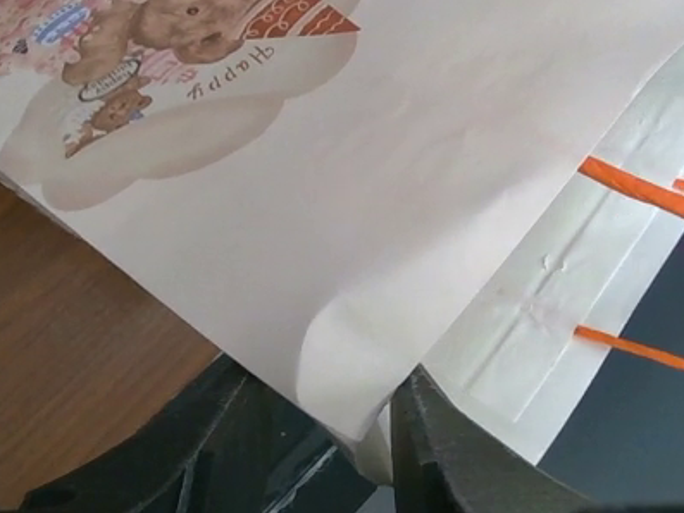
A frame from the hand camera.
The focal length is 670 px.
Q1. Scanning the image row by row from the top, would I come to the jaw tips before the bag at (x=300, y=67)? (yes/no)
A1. no

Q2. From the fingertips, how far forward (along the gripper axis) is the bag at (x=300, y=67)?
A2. 2.2 inches

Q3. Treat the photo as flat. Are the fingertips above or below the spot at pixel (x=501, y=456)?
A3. above

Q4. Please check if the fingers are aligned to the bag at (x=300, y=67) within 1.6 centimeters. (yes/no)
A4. no

